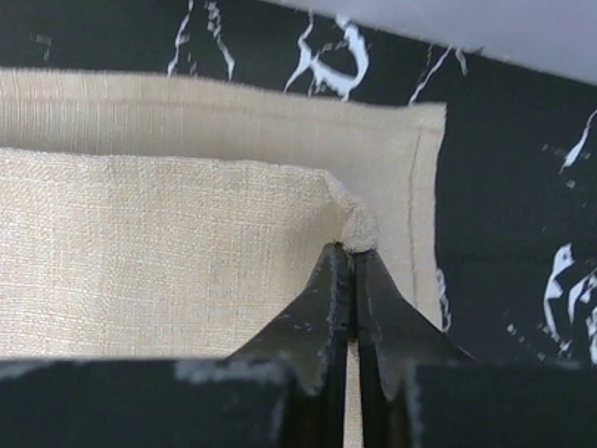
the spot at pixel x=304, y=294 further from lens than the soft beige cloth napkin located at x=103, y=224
No

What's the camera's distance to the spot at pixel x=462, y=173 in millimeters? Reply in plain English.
The depth at the spot at pixel x=462, y=173 is 211 millimetres.

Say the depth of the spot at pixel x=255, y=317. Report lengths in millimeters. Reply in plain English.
The spot at pixel x=255, y=317 lies at roughly 183 millimetres from the camera.

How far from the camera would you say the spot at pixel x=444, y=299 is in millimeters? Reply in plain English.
By my estimate, the spot at pixel x=444, y=299 is 206 millimetres from the camera.

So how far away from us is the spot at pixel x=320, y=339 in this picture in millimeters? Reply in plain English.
The range from the camera to the spot at pixel x=320, y=339 is 87 millimetres.

